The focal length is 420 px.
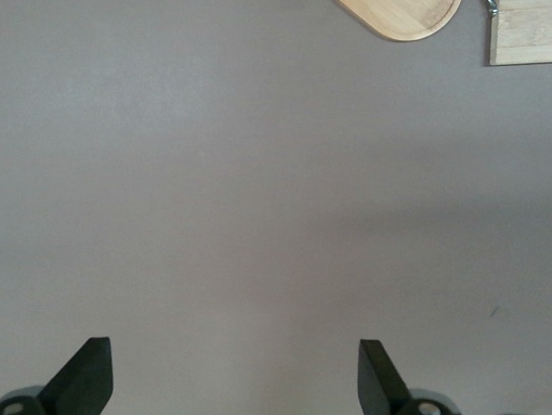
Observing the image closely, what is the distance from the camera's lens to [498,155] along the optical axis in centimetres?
59.7

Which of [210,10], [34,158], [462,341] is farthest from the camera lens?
[462,341]

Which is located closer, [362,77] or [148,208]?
[362,77]

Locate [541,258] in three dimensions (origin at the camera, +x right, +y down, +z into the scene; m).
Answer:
(0.391, 0.075, 0.628)

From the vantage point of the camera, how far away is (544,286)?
63.7 centimetres

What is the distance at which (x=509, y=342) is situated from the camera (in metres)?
0.66

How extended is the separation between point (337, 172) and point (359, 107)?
0.311ft

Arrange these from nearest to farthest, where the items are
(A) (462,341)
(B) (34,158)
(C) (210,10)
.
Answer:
(C) (210,10)
(B) (34,158)
(A) (462,341)

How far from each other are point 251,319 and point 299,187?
0.715 feet

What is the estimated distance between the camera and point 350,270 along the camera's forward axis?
0.63m

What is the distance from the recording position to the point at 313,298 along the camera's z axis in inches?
25.34

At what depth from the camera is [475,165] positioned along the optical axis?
60.0 cm

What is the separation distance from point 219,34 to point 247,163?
0.18 meters

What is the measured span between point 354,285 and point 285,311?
0.11 metres

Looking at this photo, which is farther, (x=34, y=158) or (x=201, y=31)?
(x=34, y=158)

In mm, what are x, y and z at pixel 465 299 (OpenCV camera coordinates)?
(287, 139, 642)

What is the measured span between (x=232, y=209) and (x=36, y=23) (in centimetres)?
37.4

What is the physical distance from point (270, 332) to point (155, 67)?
42.7 centimetres

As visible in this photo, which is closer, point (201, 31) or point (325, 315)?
point (201, 31)

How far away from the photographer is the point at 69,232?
62.3 centimetres

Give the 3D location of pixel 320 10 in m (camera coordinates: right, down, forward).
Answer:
(0.059, -0.262, 0.557)

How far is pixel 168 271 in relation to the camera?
0.64 m

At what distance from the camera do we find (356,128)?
59.0 centimetres
